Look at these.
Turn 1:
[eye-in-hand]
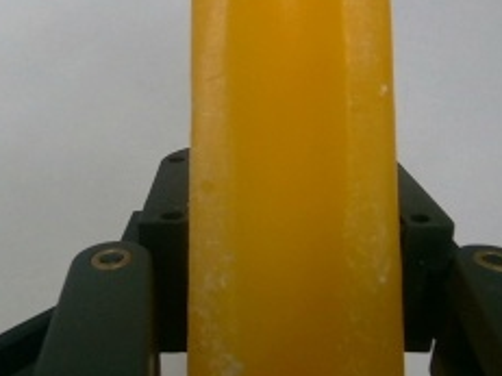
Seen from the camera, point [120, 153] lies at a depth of 197 mm.
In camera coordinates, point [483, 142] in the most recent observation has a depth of 216 mm.
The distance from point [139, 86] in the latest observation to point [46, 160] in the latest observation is 51 mm.
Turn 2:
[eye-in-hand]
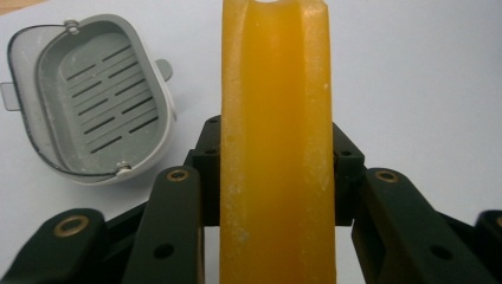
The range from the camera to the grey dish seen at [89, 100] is 192 mm.
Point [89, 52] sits 201 mm from the camera.
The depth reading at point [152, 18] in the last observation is 257 mm.
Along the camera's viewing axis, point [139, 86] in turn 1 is 208 mm out.
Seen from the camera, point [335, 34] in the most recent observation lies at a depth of 280 mm.
